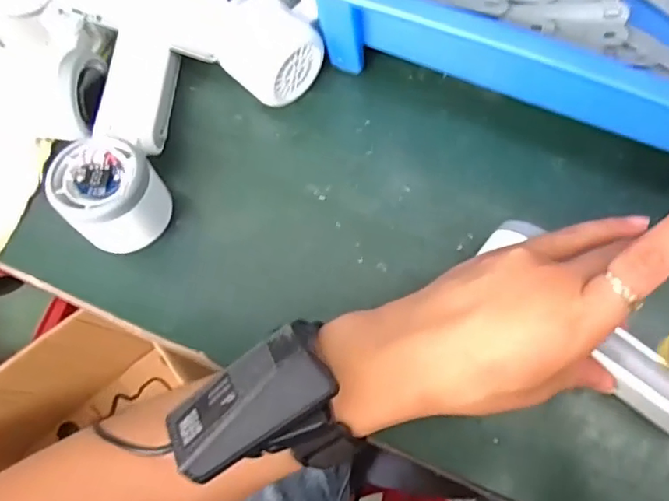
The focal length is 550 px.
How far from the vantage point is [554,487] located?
1.026 feet

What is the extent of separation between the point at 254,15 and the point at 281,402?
0.893 feet

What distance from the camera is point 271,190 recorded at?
1.263 feet

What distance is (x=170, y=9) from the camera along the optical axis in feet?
1.277

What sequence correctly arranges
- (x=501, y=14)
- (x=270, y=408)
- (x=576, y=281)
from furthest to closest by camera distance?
(x=501, y=14) > (x=576, y=281) > (x=270, y=408)

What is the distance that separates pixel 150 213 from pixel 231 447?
18.7 centimetres

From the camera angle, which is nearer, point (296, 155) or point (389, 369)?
point (389, 369)

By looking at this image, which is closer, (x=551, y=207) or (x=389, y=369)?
(x=389, y=369)

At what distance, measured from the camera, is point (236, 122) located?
400mm

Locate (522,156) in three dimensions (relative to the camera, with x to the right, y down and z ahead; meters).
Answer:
(0.130, -0.064, 0.373)

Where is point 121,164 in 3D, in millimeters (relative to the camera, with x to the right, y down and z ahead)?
(-128, -52, 349)

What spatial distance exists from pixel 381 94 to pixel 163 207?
170 millimetres

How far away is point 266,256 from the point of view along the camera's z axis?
0.376 meters

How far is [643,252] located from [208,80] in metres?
0.313

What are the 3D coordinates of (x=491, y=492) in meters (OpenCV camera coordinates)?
(0.094, 0.144, 0.316)

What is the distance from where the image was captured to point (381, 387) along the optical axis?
0.815 ft

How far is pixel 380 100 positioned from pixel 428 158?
57 millimetres

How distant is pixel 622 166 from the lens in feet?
1.162

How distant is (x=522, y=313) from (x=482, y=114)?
0.634 ft

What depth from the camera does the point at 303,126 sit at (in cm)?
40.0

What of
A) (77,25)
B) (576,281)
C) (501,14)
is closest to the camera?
(576,281)

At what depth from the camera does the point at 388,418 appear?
0.249 metres
